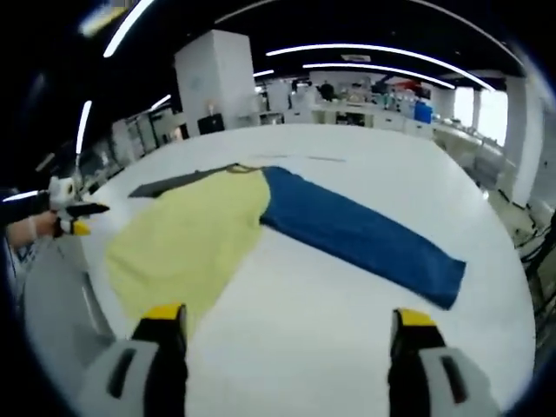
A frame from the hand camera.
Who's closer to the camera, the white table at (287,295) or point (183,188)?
Going with the white table at (287,295).
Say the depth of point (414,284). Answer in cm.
16.5 cm, roughly.
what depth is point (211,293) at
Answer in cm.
Roughly 19.0 cm.
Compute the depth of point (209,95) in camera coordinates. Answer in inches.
Somewhere near 80.2 in.
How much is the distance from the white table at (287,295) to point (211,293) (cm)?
Roughly 8.8 cm.
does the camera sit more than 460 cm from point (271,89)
Nope
